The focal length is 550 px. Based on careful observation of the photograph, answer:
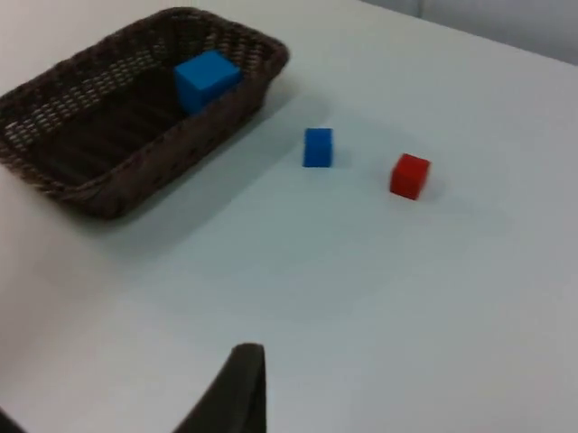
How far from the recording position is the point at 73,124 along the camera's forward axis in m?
0.605

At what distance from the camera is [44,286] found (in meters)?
0.476

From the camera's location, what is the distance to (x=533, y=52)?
2.437 feet

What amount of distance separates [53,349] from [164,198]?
0.176 m

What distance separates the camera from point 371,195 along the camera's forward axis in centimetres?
53.8

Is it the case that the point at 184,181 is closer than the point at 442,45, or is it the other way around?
the point at 184,181

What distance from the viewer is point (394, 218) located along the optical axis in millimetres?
516

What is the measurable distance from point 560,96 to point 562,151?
99 mm

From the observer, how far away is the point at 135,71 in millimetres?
645

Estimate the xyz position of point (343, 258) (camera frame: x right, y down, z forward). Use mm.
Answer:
(49, 23, 486)

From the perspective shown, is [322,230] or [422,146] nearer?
[322,230]

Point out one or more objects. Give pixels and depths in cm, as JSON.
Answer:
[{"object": "red block", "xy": [410, 175], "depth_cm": 51.5}, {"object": "small blue block", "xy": [316, 147], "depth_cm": 54.8}, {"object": "large blue block", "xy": [207, 78], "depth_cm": 56.0}, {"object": "basket", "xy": [108, 192], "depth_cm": 46.5}]

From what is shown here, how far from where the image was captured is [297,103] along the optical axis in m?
0.641

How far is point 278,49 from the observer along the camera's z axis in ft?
1.932

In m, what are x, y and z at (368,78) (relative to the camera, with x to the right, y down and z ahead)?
(0.097, -0.186, 0.669)

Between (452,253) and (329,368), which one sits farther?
(452,253)

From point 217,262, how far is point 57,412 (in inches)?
6.68

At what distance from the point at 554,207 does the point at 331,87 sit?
0.927 ft
